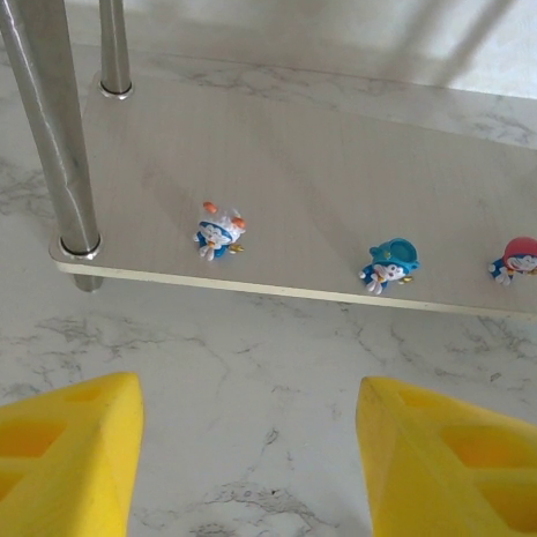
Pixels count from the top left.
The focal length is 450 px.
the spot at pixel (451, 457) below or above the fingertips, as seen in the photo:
Below
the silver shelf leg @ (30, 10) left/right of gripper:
Left
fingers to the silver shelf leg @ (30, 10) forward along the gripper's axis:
11.9 centimetres
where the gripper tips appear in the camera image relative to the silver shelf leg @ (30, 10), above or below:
Below
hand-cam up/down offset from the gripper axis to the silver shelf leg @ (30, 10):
Up 7.1 centimetres
